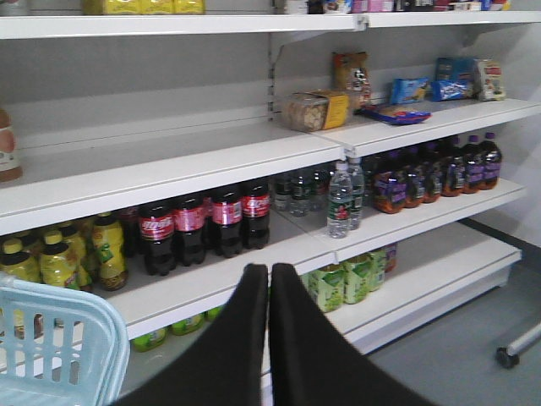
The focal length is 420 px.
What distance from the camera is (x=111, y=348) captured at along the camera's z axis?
1.091 feet

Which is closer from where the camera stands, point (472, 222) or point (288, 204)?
point (288, 204)

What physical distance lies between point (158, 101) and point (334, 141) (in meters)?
0.468

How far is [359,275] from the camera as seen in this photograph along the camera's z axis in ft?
4.222

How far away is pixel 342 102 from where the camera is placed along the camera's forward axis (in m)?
1.144

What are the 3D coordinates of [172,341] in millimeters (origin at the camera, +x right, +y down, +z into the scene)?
(-264, 422, 1172)

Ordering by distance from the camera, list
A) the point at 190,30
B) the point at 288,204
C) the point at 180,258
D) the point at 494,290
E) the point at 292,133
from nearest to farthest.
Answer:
1. the point at 190,30
2. the point at 180,258
3. the point at 292,133
4. the point at 288,204
5. the point at 494,290

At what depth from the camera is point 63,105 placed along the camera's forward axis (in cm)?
98.8

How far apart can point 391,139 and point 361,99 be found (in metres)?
0.294

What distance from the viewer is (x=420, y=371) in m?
1.295

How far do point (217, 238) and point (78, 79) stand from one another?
1.664ft

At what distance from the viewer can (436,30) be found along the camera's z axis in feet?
5.018

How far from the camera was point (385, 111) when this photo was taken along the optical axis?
1.234 meters

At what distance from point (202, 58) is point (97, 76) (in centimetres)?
26.9

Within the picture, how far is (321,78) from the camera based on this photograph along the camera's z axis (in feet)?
4.348

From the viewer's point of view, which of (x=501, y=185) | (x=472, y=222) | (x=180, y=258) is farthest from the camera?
(x=472, y=222)

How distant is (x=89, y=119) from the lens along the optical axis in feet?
3.359

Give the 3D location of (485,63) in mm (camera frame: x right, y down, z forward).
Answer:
(776, -453, 1498)

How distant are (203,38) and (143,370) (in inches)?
34.39

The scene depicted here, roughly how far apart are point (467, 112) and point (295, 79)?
1.871 ft

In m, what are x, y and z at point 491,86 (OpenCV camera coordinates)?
(0.800, -0.370, 1.503)

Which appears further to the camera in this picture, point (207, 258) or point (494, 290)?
point (494, 290)

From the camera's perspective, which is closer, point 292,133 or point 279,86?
point 292,133
